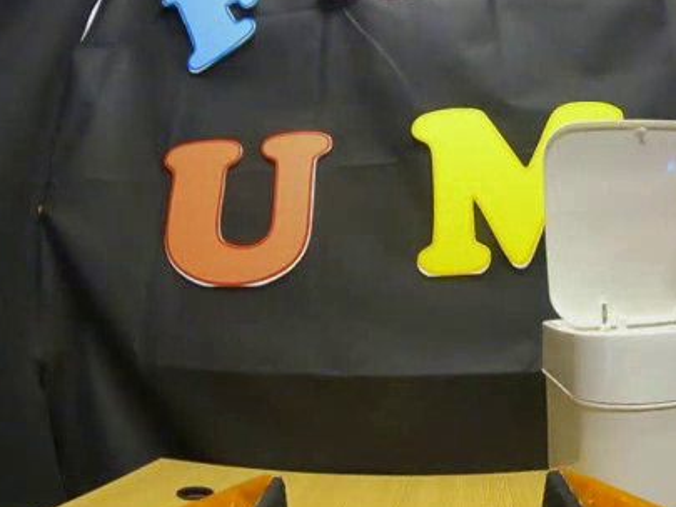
Range to the surface at (361, 137)? Answer in a sentence. Answer: Along the camera's viewing axis, the surface at (361, 137) is 82.5 cm out.
Checking: how far is the surface at (551, 174) from my camera right now? Answer in a sentence. Answer: Looking through the camera, the surface at (551, 174) is about 40.8 cm away.
What is the direct line distance between the surface at (186, 287) and the surface at (361, 137)? Answer in a sentence. Answer: The straight-line distance between the surface at (186, 287) and the surface at (361, 137) is 38.7 cm.
How far does the camera sit from the surface at (186, 287)? Answer in a sentence. Answer: The distance from the camera to the surface at (186, 287) comes out to 82.8 cm.
Compute the depth difference, the surface at (307, 316) minus the surface at (538, 464). Answer in a sentence. Answer: The distance from the camera to the surface at (307, 316) exceeds that to the surface at (538, 464) by 12.5 cm.
What's the depth of the surface at (441, 322) in this frame? Answer in a sentence. Answer: Measured from the camera, the surface at (441, 322) is 73.4 cm away.
